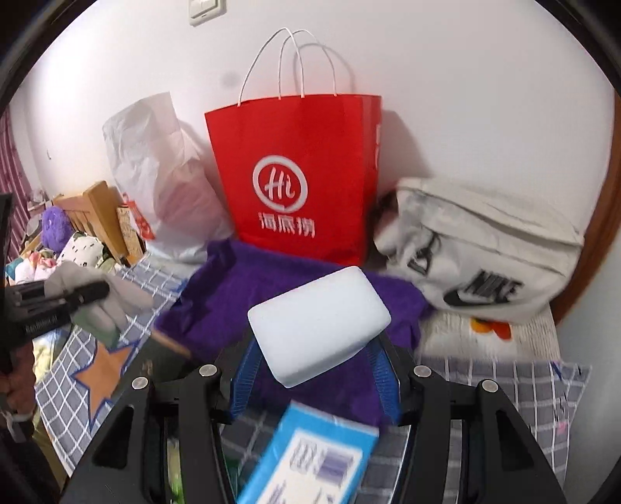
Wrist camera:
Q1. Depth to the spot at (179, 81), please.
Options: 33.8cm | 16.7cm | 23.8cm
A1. 33.8cm

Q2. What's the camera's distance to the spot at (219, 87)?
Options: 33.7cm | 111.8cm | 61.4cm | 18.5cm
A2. 33.7cm

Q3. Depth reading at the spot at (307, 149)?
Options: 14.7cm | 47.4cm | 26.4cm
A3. 26.4cm

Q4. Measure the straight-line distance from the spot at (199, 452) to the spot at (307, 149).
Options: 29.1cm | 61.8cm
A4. 29.1cm

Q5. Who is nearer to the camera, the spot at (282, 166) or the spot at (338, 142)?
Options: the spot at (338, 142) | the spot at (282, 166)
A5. the spot at (338, 142)

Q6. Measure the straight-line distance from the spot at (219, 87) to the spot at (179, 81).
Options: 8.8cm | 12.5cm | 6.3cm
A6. 12.5cm

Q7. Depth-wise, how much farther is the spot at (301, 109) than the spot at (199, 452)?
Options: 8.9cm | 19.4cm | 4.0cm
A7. 19.4cm

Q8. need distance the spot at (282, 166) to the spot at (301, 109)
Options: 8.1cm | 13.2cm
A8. 8.1cm

